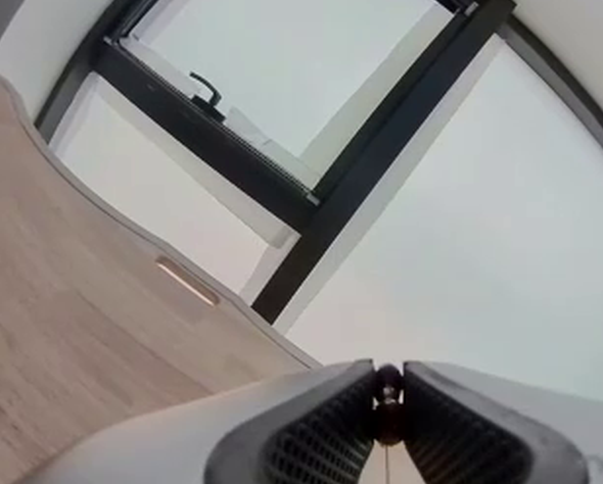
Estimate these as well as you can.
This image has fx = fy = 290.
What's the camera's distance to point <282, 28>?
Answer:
77.5 cm
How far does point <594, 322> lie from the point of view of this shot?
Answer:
79.0 cm
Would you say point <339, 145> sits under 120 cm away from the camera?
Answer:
yes
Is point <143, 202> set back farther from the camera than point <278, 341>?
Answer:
yes
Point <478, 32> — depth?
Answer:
61.4 cm
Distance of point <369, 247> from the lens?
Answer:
84.7 cm
